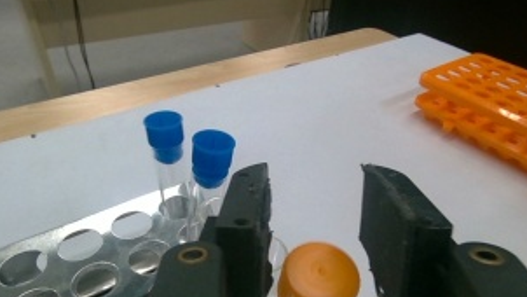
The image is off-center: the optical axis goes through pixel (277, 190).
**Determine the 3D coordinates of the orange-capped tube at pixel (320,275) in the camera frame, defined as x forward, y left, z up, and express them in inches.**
[3.3, -0.4, -0.7]

